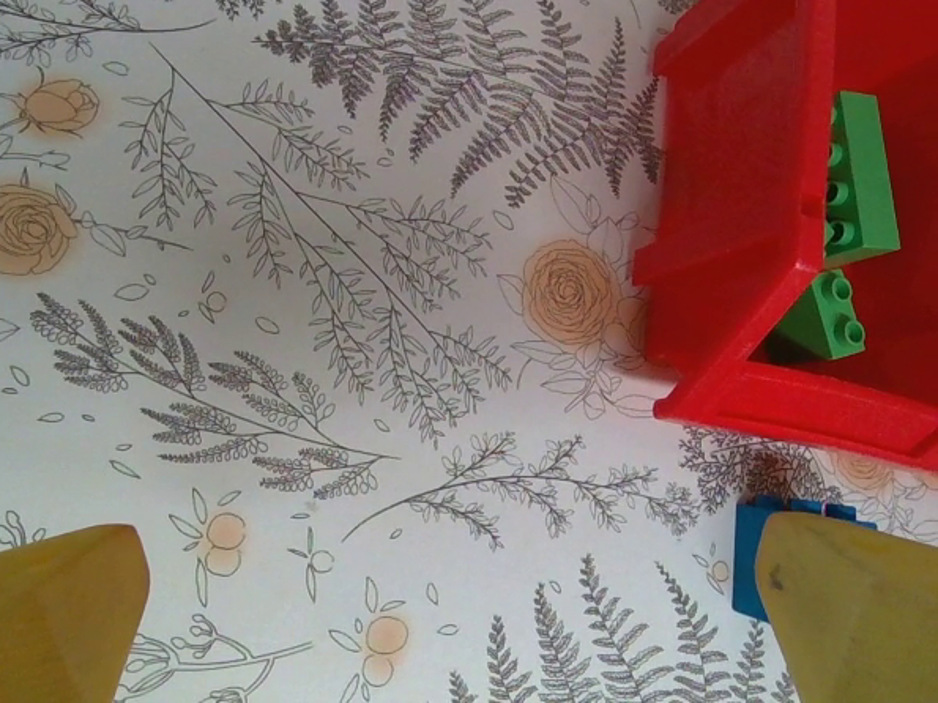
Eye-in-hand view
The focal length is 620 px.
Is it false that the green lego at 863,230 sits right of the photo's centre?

no

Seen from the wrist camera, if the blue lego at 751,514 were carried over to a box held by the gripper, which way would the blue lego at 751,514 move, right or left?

left

